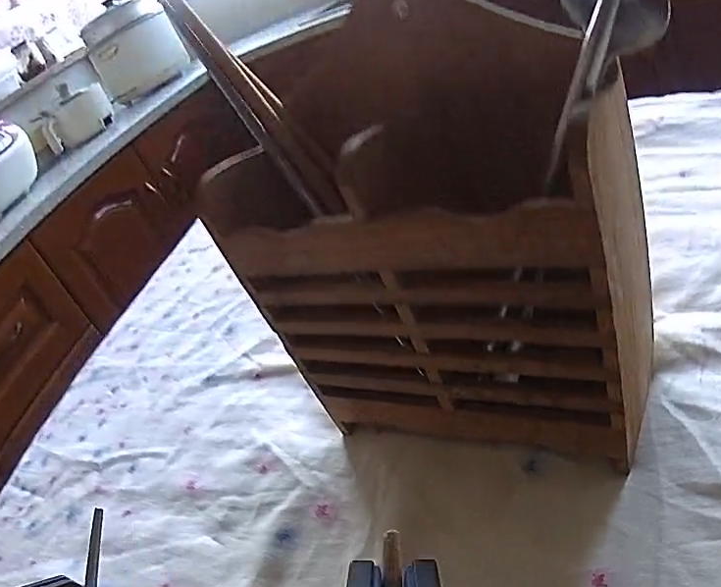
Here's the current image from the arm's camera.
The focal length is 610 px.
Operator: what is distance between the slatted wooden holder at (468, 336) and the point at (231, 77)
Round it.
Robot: ~15 centimeters
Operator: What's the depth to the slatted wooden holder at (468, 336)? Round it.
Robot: ~20 centimeters
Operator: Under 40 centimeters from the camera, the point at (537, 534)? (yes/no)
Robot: Yes
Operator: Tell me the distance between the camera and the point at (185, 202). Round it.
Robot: ~143 centimeters
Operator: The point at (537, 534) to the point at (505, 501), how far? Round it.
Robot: ~2 centimeters
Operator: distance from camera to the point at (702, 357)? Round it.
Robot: ~24 centimeters
